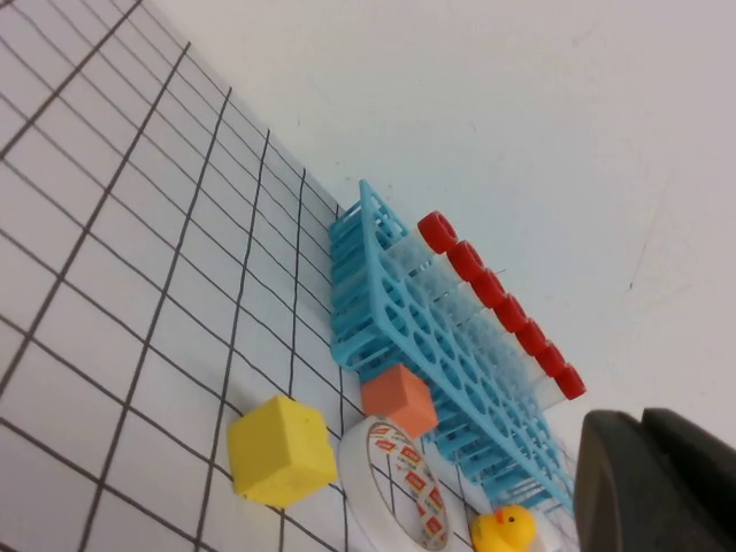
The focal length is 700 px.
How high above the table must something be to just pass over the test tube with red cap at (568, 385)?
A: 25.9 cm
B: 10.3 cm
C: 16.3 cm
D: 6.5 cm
B
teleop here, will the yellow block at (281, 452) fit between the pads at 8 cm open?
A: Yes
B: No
A
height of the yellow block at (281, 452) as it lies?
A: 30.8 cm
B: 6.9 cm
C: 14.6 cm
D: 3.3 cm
D
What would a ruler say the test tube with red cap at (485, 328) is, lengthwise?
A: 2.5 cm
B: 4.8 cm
B
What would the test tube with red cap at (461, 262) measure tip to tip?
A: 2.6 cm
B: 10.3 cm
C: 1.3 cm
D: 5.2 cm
D
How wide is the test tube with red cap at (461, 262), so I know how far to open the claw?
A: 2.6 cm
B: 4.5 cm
A
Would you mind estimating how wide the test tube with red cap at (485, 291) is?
2.6 cm
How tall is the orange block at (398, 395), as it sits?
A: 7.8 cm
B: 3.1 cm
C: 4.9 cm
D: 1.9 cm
B
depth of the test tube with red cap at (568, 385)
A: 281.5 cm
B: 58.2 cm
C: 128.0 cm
B
